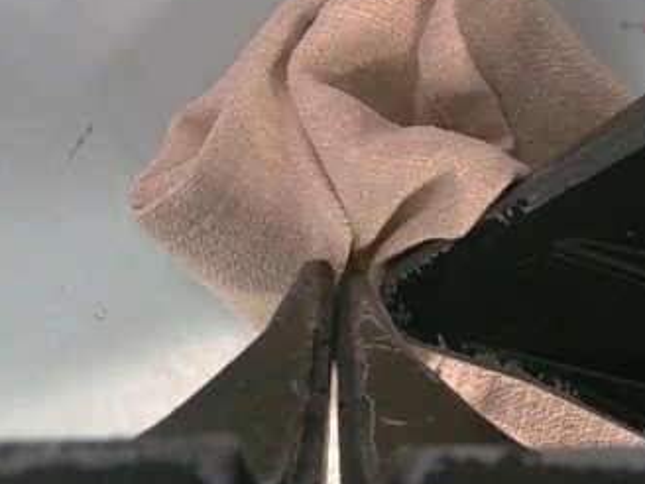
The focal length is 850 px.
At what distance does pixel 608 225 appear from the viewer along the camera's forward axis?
0.120 metres

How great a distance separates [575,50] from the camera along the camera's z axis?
15.7 centimetres

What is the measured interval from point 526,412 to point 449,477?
0.156 m

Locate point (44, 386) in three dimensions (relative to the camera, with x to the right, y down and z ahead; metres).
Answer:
(-0.055, 0.028, 0.171)

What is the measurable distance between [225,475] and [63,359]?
14.0 cm

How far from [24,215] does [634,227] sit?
0.362 feet

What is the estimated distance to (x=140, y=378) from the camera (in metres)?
0.173

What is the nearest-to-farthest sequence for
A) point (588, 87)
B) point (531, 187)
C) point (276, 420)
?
1. point (276, 420)
2. point (531, 187)
3. point (588, 87)

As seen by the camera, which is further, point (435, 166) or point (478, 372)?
point (478, 372)

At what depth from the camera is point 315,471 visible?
0.074 meters

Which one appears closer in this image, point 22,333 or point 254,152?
point 254,152

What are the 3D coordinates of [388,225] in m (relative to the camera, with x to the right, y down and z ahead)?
(0.011, -0.003, 0.145)

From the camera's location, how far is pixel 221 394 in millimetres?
92

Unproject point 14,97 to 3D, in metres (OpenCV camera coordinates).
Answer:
(-0.057, -0.027, 0.157)

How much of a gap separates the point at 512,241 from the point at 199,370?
7.5cm

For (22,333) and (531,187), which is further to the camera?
(22,333)

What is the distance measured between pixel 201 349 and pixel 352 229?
0.047 meters

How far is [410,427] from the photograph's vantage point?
82mm

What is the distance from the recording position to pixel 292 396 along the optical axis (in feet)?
0.300

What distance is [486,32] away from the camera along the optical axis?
15.3 centimetres

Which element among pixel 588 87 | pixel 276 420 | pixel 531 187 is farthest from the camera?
pixel 588 87

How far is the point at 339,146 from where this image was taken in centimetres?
14.3
